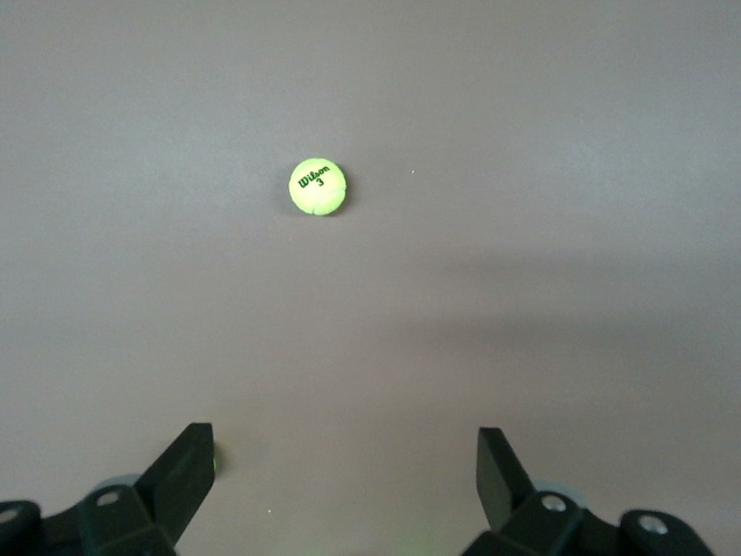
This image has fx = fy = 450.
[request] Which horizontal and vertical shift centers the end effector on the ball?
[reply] 5.5 cm to the left; 14.1 cm up
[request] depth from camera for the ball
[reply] Roughly 52.7 cm
